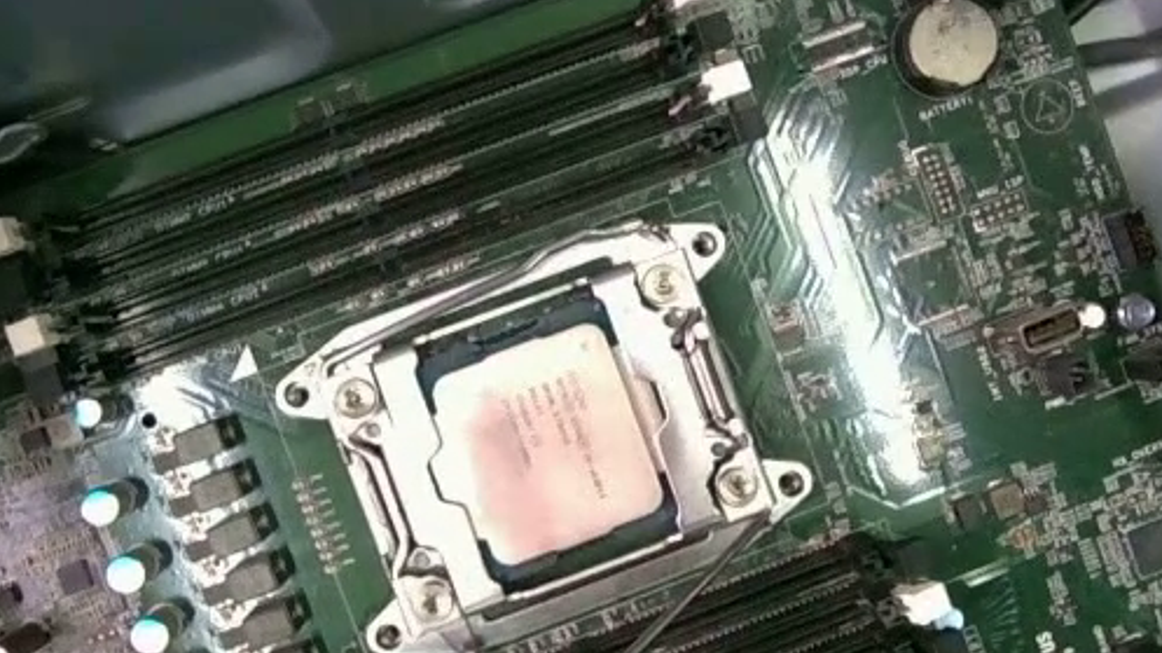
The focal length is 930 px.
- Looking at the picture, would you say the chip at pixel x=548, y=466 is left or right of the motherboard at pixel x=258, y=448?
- right
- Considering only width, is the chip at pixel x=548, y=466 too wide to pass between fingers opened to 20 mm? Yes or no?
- yes
